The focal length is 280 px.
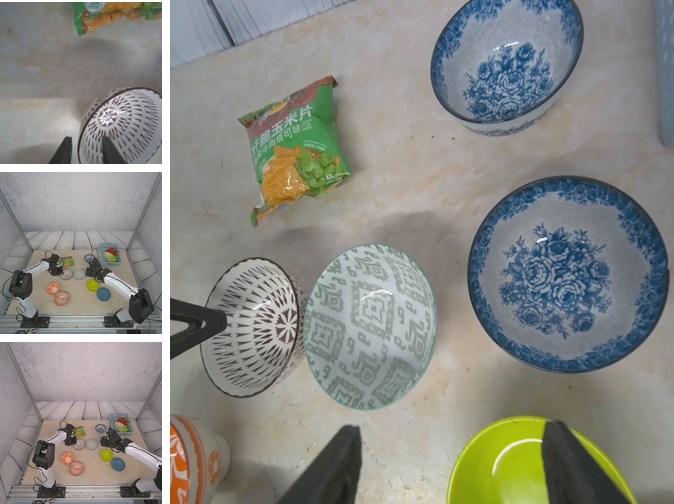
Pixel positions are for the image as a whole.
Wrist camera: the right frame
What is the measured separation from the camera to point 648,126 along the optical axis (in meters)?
0.214

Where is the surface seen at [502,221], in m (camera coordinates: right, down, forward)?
(0.061, -0.021, 0.207)

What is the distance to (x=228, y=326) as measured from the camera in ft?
0.935

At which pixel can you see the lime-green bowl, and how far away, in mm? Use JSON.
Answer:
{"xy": [505, 470], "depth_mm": 199}

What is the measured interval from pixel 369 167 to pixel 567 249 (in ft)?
0.702

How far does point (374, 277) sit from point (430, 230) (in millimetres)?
69

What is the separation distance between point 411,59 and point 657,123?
24.7 centimetres

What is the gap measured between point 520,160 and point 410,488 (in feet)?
0.925

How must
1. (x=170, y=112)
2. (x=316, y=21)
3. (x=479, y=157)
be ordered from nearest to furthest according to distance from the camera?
(x=479, y=157) < (x=316, y=21) < (x=170, y=112)

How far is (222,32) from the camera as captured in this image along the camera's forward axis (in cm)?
45.5

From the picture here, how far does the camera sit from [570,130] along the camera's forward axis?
0.782 feet

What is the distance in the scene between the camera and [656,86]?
217 mm

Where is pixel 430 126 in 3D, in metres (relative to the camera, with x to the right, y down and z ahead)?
(0.010, -0.119, 0.295)

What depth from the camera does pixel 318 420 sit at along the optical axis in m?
0.282

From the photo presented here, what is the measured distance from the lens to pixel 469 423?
0.738 ft

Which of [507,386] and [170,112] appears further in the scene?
[170,112]

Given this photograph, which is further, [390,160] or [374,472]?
[390,160]

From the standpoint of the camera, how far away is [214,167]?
422 millimetres

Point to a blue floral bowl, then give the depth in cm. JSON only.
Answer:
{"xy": [566, 275], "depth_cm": 21.4}
